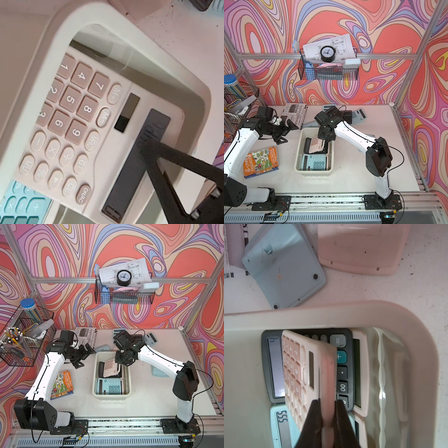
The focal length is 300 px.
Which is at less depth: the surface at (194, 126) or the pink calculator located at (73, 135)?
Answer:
That would be the pink calculator located at (73, 135).
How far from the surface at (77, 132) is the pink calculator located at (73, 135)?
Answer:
I'd say 0.5 cm.
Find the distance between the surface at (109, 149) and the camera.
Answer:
The camera is 27.2 cm from the surface at (109, 149).
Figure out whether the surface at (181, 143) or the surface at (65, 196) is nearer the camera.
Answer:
The surface at (65, 196) is nearer.
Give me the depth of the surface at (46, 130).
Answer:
About 24.7 cm.
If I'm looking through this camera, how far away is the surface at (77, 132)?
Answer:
Somewhere near 25.9 cm.
